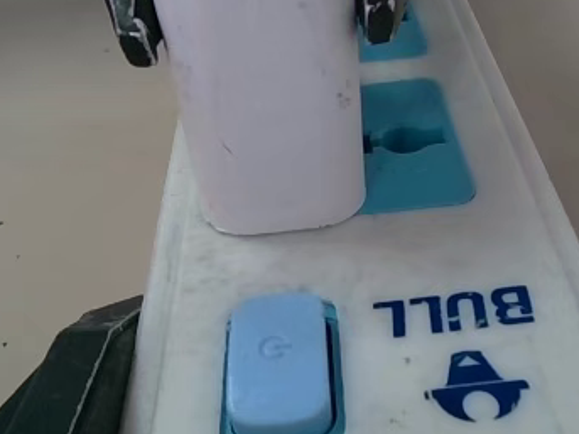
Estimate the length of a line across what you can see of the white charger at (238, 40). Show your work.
Real span ~ 2.2 cm
Opposite edges: (166, 43), (356, 36)
Apparent span = sqrt((356 - 166)**2 + (43 - 36)**2) = 190 px
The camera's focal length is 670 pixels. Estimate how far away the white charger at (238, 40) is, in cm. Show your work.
Distance = focal length * real span / apparent span = 670 * 2.2 / 190 = 7.8 cm
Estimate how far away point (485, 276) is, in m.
0.081
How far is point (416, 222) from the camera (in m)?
0.089
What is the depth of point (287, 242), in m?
0.089
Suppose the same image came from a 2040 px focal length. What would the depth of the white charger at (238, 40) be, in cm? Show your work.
Distance = focal length * real span / apparent span = 2040 * 2.2 / 190 = 23.6 cm
